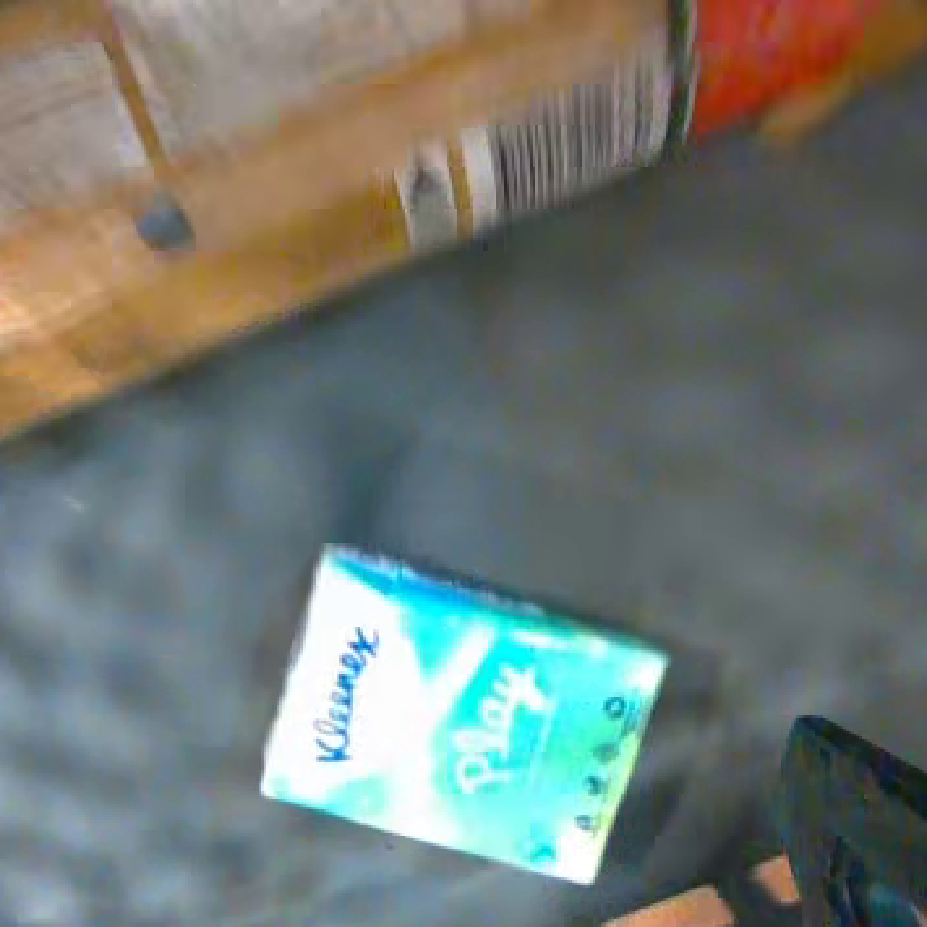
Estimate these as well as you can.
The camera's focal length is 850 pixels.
Operator: After rotating the photo 90 degrees counterclockwise, is the turquoise Kleenex pack at column 463, row 719 higher or lower than the shiny red-and-tan package at column 181, row 181?
Robot: higher
Operator: Which side of the turquoise Kleenex pack at column 463, row 719 is the inner side, facing the shiny red-and-tan package at column 181, row 181, in the image, right or left?
Robot: left
